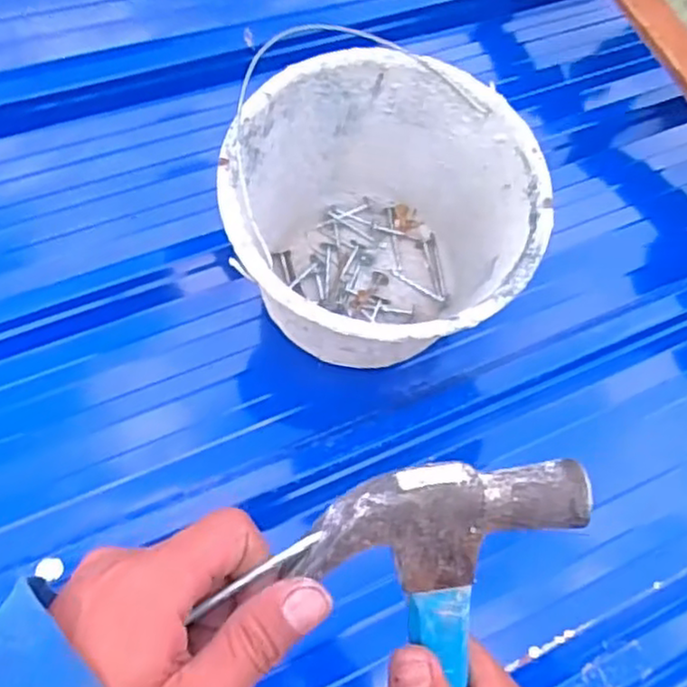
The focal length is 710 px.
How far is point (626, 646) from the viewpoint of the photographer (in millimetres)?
560

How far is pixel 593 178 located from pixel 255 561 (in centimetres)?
74.1

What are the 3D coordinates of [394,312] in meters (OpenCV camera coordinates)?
(0.049, -0.030, 0.692)

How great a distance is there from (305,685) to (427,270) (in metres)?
0.392

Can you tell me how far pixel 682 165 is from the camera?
84.9 centimetres

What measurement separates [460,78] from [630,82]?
433mm

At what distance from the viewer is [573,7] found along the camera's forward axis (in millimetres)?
968

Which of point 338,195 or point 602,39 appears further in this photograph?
point 602,39

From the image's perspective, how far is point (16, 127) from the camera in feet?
2.588

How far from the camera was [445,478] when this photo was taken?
10.98 inches

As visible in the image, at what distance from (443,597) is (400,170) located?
1.630 feet

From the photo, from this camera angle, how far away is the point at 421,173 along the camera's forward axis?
0.696 m

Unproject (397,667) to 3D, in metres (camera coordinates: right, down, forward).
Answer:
(0.022, 0.130, 0.286)

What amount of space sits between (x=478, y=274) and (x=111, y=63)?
48.2cm

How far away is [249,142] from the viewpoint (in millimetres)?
576

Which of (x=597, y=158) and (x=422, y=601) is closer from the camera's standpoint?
(x=422, y=601)

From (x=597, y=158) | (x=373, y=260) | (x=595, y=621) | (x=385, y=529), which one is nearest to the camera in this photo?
(x=385, y=529)

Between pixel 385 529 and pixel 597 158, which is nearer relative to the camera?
pixel 385 529

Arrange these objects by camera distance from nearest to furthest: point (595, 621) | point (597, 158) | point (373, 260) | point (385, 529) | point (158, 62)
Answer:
point (385, 529)
point (595, 621)
point (373, 260)
point (158, 62)
point (597, 158)

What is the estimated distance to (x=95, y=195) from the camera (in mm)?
839

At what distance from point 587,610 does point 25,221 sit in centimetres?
70.7

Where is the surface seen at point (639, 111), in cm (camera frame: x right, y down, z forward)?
(38.1, -29.8, 92.0)

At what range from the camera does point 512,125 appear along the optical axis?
23.35 inches
